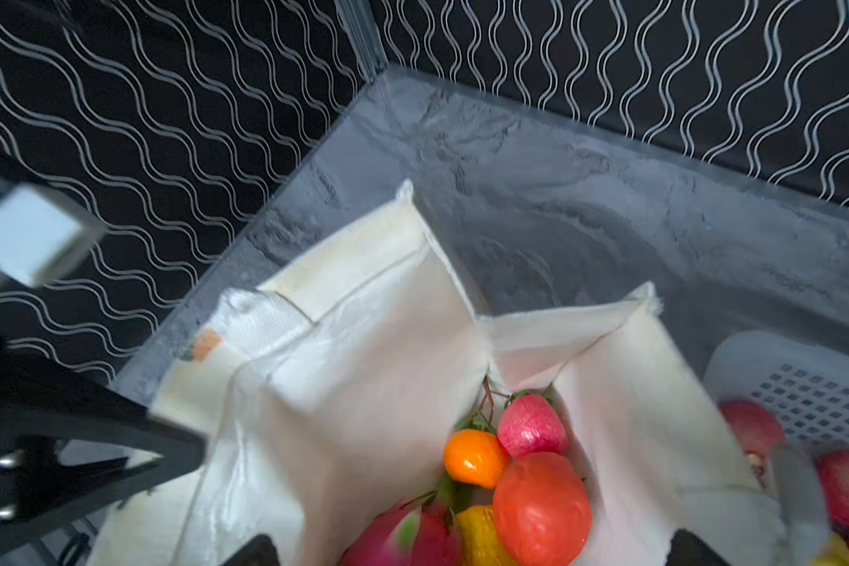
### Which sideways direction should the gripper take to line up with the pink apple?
right

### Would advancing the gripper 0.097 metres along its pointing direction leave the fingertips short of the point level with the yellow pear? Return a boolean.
true

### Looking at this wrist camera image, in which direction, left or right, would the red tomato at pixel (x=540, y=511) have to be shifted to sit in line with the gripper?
left

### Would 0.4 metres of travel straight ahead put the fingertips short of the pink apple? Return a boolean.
false

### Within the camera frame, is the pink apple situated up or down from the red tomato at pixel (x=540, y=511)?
up

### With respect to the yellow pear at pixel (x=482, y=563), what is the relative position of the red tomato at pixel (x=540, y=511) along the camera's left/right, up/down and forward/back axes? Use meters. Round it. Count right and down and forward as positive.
(+0.04, -0.05, -0.03)

